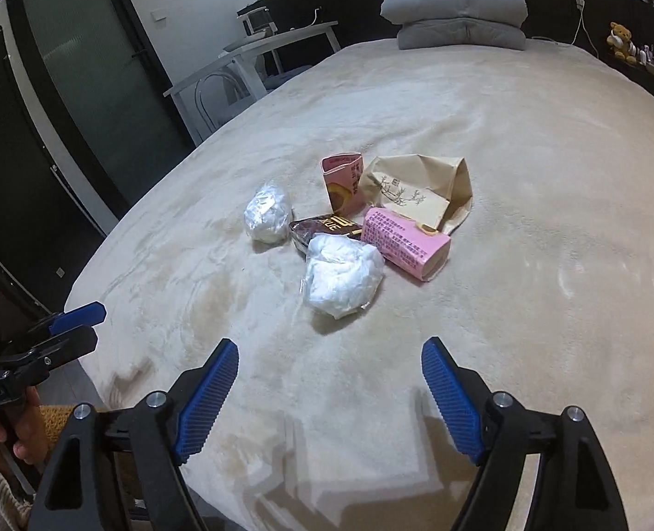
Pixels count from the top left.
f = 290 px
the spot at pixel (268, 77) depth value:
1.730 m
farther from lens, the brown paper bag at pixel (416, 185) or the spot at pixel (119, 84):
the spot at pixel (119, 84)
real distance the brown paper bag at pixel (416, 185) to the bed at pixel (539, 195):
0.126 m
nearer the camera, the bed at pixel (539, 195) or the spot at pixel (240, 85):
the bed at pixel (539, 195)
depth to the spot at pixel (517, 68):
0.494 m
the spot at pixel (421, 427) depth value:
0.140 m
